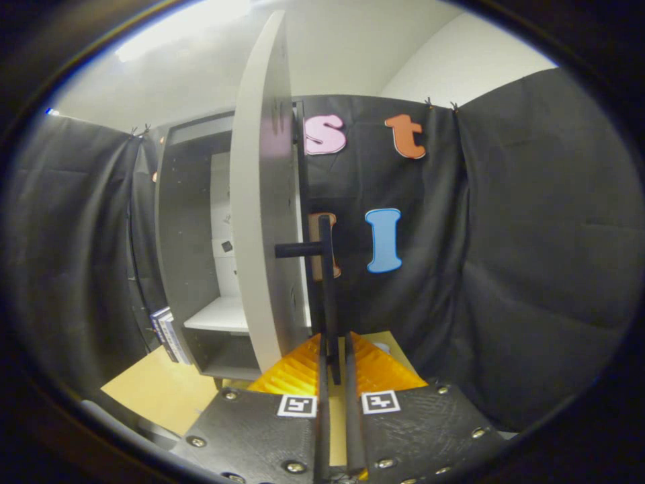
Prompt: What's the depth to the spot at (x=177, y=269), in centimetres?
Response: 50.6 centimeters

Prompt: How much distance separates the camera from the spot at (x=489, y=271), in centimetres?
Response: 75.1 centimeters

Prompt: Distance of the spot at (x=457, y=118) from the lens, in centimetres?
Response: 82.3 centimeters

